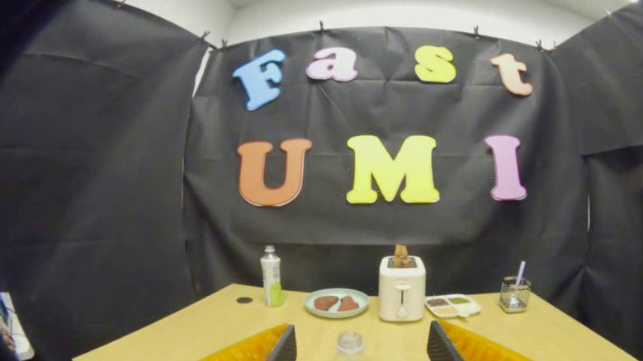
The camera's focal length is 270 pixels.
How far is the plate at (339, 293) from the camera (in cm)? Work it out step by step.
Physical size ~ 19.5 cm
Edges: (304, 303), (368, 303)
Size in pixels = 368 - 304 = 64 px
Distance from the camera = focal length * physical size / size in pixels = 270 * 19.5 / 64 = 82.3 cm
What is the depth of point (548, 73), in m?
0.853
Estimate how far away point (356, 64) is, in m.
1.002
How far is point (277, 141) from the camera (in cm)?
100.3
